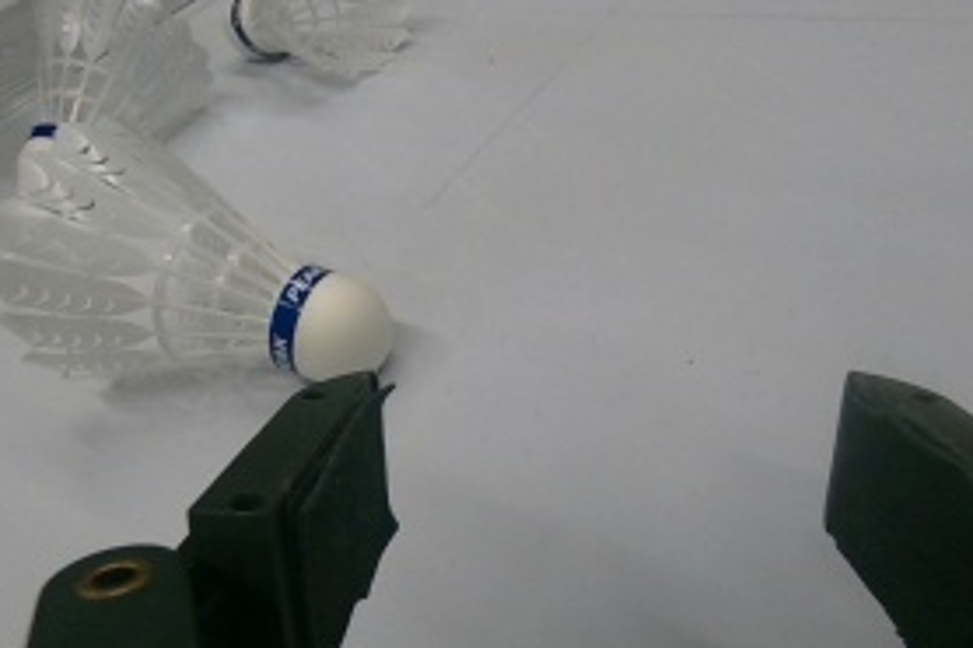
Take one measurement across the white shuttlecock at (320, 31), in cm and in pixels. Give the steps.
Physical size ≈ 7.1 cm
Endpoints: (232, 31), (404, 31)
Size in pixels = 404 - 232 = 172 px
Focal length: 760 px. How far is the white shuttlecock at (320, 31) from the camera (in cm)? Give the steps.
Depth = focal length · physical size / size in pixels = 760 · 7.1 / 172 = 31.4 cm
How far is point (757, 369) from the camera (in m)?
0.164
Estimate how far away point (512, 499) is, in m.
0.152
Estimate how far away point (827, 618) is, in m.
0.125
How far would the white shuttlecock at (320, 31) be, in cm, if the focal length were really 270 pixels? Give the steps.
Depth = focal length · physical size / size in pixels = 270 · 7.1 / 172 = 11.1 cm
